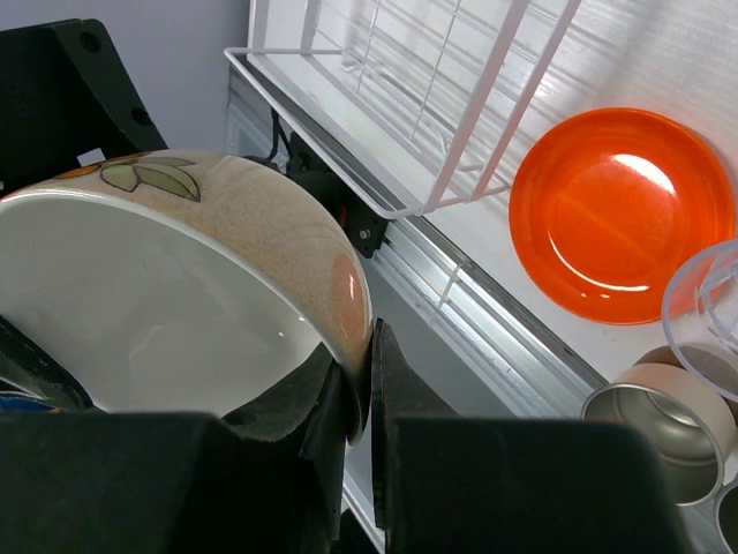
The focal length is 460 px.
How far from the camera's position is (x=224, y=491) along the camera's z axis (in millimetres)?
36

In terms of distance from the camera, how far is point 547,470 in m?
0.031

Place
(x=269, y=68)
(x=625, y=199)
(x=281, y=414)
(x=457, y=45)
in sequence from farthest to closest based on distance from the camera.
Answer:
1. (x=269, y=68)
2. (x=457, y=45)
3. (x=625, y=199)
4. (x=281, y=414)

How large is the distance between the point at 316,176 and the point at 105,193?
18.14 inches

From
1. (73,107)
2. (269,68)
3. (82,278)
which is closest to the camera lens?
(82,278)

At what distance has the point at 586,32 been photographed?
30.5cm

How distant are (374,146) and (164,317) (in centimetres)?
38.2

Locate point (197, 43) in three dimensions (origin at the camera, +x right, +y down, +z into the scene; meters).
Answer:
(-0.259, -0.332, 0.645)

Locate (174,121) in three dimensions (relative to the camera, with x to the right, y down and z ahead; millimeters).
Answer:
(-316, -237, 699)

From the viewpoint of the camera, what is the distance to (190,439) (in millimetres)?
32

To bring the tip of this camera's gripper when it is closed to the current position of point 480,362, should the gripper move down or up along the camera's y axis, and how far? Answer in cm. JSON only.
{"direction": "down", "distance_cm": 7.3}

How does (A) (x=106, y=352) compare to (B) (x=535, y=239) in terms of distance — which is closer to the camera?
(A) (x=106, y=352)

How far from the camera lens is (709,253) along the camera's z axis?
0.871 feet

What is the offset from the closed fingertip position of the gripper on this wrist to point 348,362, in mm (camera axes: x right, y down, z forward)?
(-1, 2, -44)

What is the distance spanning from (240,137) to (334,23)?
1.021 feet

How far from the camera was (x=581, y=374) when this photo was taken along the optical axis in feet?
1.254

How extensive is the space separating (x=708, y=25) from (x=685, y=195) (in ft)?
0.313

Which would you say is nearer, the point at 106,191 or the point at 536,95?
the point at 106,191

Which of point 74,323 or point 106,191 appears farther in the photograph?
point 74,323

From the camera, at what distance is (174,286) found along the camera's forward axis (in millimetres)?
156

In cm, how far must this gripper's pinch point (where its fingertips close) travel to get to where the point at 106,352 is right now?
9.1

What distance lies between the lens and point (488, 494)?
3.0cm

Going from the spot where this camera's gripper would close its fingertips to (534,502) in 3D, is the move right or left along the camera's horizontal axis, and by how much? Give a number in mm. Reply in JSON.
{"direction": "right", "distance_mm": 16}

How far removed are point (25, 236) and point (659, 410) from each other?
1.220 feet

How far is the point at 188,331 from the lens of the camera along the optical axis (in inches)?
6.51

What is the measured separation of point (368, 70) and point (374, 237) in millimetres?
179

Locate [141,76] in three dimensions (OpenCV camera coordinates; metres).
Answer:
(-0.330, -0.276, 0.626)
